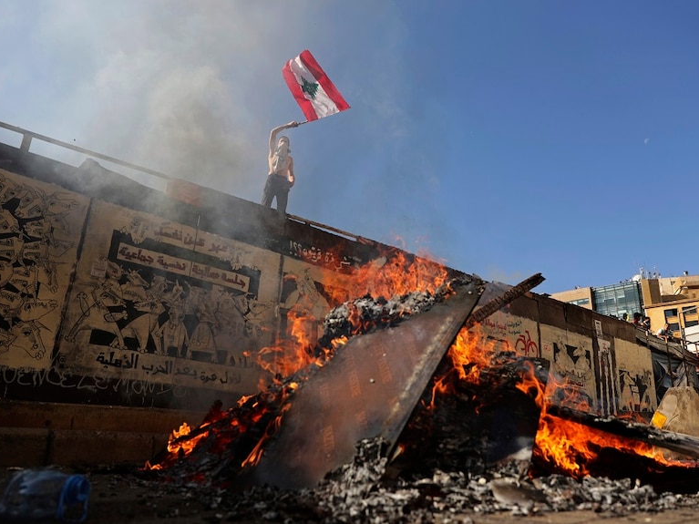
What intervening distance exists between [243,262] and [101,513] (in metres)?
5.09

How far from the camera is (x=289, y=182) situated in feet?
30.6

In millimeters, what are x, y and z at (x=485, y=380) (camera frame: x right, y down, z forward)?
(1543, 1345, 5291)

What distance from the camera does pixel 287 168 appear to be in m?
9.34

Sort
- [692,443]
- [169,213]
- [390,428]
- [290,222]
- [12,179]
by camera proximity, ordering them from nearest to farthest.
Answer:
[390,428]
[692,443]
[12,179]
[169,213]
[290,222]

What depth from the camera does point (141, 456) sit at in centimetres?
653

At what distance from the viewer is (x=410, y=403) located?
14.5 feet

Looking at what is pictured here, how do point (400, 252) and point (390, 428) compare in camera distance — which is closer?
point (390, 428)

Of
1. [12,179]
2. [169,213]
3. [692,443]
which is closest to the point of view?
[692,443]

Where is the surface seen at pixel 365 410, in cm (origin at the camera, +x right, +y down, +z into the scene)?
(16, 146, 463)

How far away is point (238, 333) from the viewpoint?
7.94 m

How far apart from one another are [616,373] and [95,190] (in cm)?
1619

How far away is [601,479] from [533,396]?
3.29ft

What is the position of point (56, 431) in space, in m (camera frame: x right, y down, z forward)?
(-3.60, 2.08, 5.92)

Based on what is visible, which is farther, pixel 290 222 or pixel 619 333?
pixel 619 333

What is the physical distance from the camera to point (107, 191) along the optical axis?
7.12 meters

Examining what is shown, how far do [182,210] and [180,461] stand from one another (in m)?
3.88

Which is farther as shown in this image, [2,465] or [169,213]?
[169,213]

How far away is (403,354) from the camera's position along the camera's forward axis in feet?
16.8

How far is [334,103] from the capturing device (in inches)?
383

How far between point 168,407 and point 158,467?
120cm

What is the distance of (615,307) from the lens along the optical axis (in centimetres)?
6560

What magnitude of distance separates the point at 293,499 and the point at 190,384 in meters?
3.95
